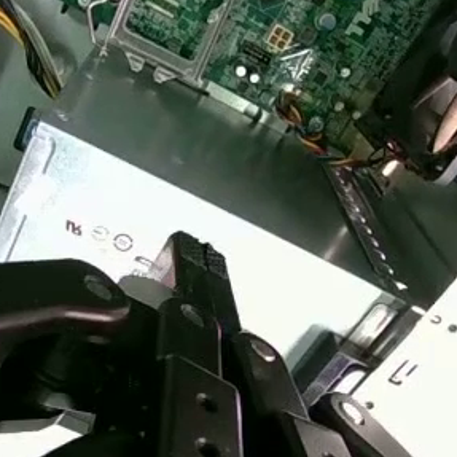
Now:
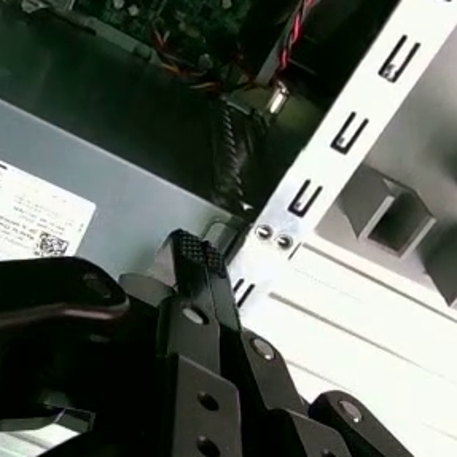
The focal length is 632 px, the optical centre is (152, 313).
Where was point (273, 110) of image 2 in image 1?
[386, 173]
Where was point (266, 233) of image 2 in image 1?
[438, 320]
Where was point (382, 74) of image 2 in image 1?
out of view
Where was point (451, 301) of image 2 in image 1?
out of view
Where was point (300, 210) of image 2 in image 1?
out of view
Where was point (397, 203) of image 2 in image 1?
out of view
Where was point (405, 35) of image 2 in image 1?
out of view
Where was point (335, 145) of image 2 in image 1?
out of view
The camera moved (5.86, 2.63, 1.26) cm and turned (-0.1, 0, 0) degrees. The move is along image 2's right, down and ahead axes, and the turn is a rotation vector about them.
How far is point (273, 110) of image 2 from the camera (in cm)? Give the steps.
In image 1: (386, 173)
Lens distortion: small
With the camera's turn undone = (386, 173) rotated by (0.1, 0, 0) degrees = (386, 172)
Disparity in x = 386 − 273 = 113 px
Pixels from centre = 386 − 152 = 234 px
Depth = (focal length × move right − pixels from centre × move ahead) / disparity = (632 × 5.86 − 234 × 1.26) / 113 = (3703.52 − 294.84) / 113 = 3408.68 / 113 = 30.2 cm
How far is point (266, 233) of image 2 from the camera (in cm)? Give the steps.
In image 1: (438, 320)
Lens distortion: small
With the camera's turn undone = (438, 320) rotated by (0.1, 0, 0) degrees = (438, 319)
Disparity in x = 438 − 266 = 172 px
Pixels from centre = 438 − 152 = 286 px
Depth = (focal length × move right − pixels from centre × move ahead) / disparity = (632 × 5.86 − 286 × 1.26) / 172 = (3703.52 − 360.36) / 172 = 3343.16 / 172 = 19.4 cm
